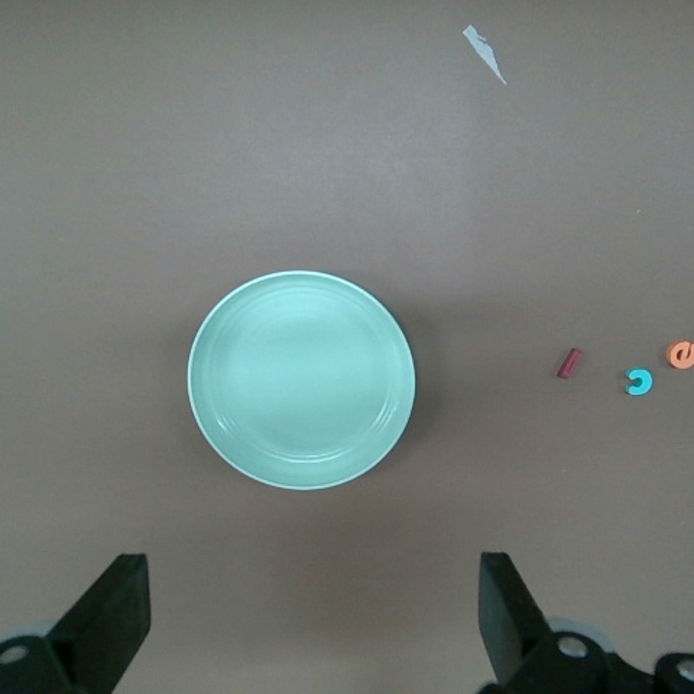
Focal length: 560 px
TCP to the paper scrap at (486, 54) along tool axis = 31.6 centimetres
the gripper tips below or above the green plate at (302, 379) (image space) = below
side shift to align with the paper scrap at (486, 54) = 12.0 centimetres to the right
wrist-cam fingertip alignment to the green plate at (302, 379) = 3.4 centimetres to the left and 0.8 centimetres up
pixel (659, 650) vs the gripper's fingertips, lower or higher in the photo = lower
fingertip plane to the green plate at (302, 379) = 34.5 centimetres
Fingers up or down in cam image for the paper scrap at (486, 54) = up
